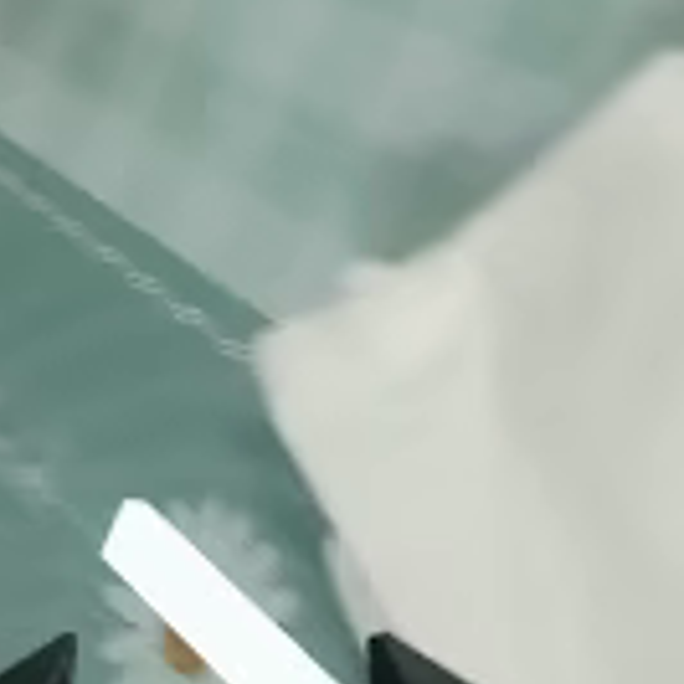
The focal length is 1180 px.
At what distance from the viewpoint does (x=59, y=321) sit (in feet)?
1.979

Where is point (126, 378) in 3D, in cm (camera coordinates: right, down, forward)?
(-10.4, 1.7, 56.2)

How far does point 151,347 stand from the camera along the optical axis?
0.549 meters

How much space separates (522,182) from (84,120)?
269 millimetres

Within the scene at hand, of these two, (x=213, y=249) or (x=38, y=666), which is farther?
(x=213, y=249)

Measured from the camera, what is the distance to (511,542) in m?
0.408

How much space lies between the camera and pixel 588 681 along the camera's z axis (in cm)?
38.6

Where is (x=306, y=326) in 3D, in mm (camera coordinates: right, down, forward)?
(-15, -6, 478)

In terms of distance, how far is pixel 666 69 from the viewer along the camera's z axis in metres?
0.375

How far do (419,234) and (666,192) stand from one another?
3.90 inches

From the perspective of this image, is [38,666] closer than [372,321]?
Yes

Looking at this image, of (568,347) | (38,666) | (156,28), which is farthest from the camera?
(156,28)

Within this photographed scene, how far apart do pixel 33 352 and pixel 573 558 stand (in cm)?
33.5

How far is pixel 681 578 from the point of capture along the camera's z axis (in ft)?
1.192

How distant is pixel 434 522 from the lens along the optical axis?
430 millimetres

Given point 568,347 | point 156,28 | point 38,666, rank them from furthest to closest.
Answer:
1. point 156,28
2. point 568,347
3. point 38,666

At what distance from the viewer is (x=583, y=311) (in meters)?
0.391

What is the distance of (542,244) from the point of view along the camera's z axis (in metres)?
0.404

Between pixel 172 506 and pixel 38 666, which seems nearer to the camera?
pixel 38 666

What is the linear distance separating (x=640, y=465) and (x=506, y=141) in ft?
0.393

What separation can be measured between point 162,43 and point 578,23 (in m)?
0.223

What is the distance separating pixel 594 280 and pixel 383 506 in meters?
0.119

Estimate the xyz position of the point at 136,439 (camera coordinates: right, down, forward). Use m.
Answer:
(-0.097, 0.046, 0.552)
